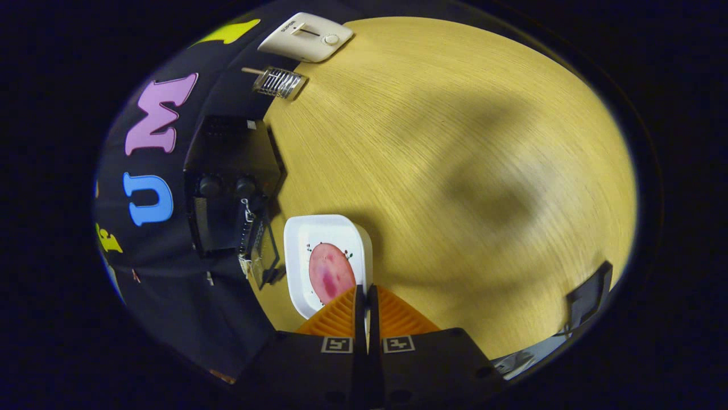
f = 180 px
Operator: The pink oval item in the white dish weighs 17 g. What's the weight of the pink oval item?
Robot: 17 g
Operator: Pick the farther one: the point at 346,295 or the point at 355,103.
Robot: The point at 355,103.
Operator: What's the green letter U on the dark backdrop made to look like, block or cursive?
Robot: The U is actually blue, and it's a block-style letter.
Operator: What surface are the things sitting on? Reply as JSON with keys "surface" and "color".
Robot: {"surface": "wood-look tabletop", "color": "yellowish tan"}
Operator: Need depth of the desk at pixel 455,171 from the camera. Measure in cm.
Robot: 15.0 cm.
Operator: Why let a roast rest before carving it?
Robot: Resting lets the juices redistribute so less runs out when you cut it.
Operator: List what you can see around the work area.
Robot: There's a white dish with a pink oval item in it, a black boxy device with knobs, a small metal grater-like item, a white appliance with a slider, colorful letters on dark fabric, and orange-and-black gripper fingers.
